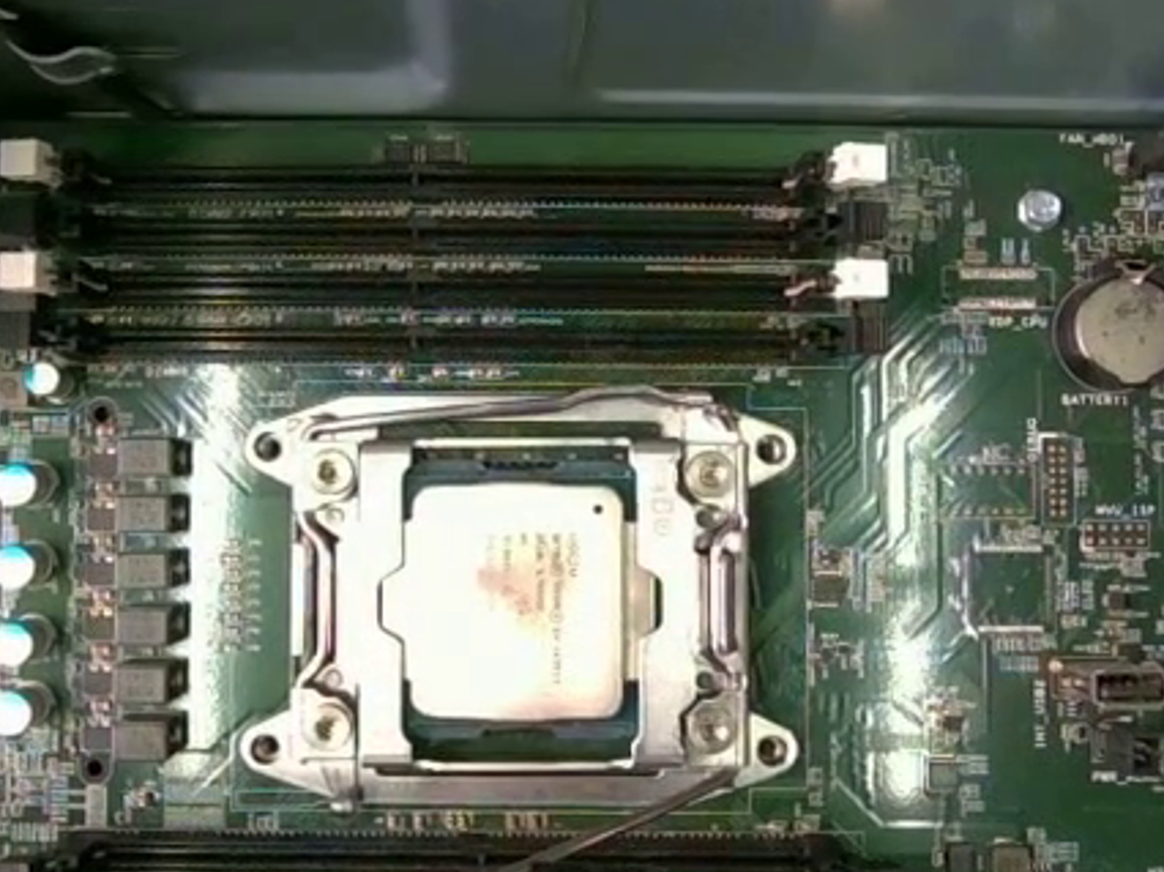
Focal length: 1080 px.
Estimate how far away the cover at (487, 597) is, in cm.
19.7
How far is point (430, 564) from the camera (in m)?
0.20
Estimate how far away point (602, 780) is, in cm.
19.9
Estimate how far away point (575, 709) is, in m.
0.19
